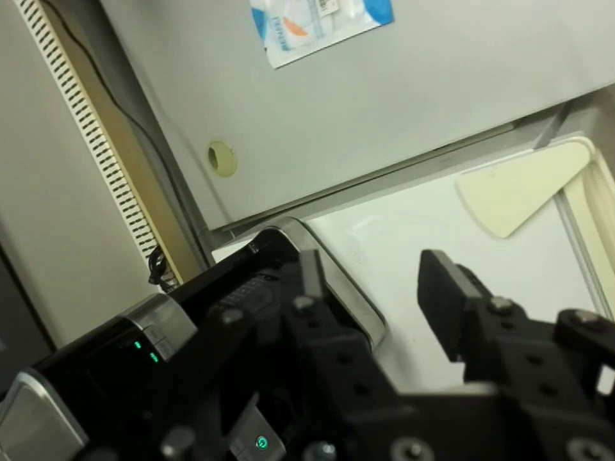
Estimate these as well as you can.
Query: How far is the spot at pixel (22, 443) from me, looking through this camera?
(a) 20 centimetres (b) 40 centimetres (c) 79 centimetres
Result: (b)
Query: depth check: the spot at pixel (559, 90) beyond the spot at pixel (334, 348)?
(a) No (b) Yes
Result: (b)
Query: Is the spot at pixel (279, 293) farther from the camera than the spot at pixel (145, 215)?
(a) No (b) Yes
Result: (a)
